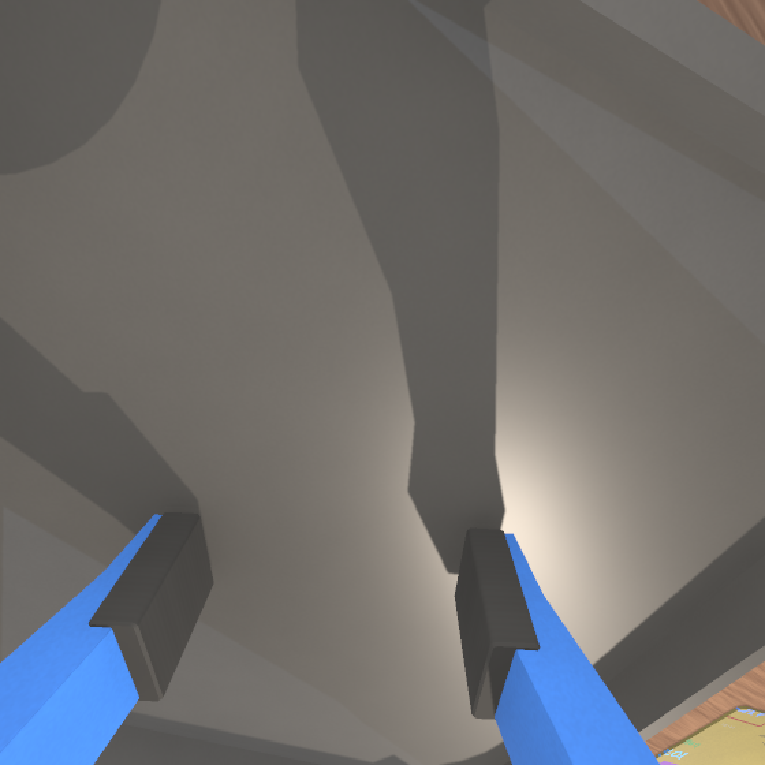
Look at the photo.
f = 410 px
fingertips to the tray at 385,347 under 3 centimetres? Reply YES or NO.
NO
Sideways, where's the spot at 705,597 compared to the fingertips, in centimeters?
My estimate is 10.3 centimetres right.
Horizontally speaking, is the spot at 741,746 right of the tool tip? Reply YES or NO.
YES
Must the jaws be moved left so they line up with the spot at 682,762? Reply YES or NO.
NO
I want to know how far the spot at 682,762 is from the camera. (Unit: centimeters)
Around 16.3 centimetres.
